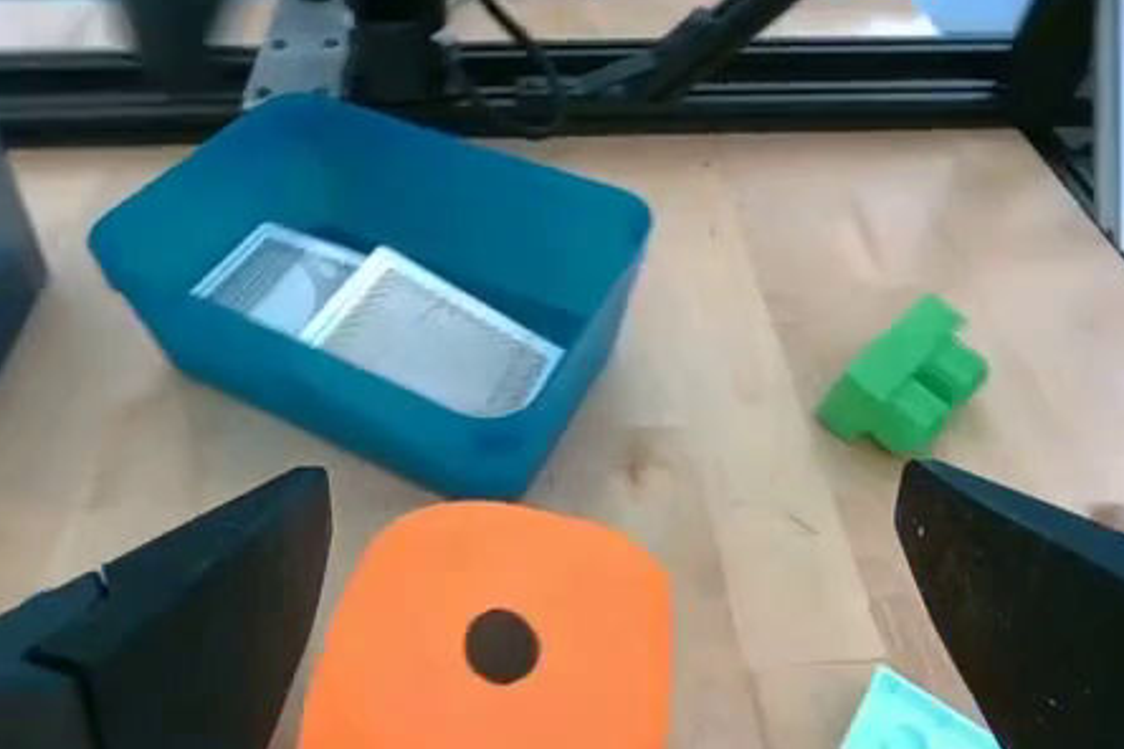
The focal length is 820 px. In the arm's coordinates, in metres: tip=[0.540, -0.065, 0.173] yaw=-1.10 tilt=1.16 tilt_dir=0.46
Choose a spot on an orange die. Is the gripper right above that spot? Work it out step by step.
Orange die: at (487, 641)
Going straight down, the gripper lands at: (574, 746)
Gap right in the image ≈ -0.019 m
Gap up in the image ≈ 0.022 m
Image right, in the arm's axes = (cos(yaw), sin(yaw)) = (cos(-1.10), sin(-1.10)) = (0.454, -0.891)
Image up, in the arm's axes = (-sin(yaw), cos(yaw)) = (0.891, 0.454)
Move = gap right * image right + gap up * image up = -0.019 * (0.454, -0.891) + 0.022 * (0.891, 0.454) = (0.011, 0.027) m
New position = tip + move = (0.540, -0.065) + (0.011, 0.027) = (0.551, -0.038) m
Distance to move = sqrt(0.011^2 + 0.027^2) = 0.029 m
Lined up (within 0.02 m)? 0.029 >= 0.02, so no
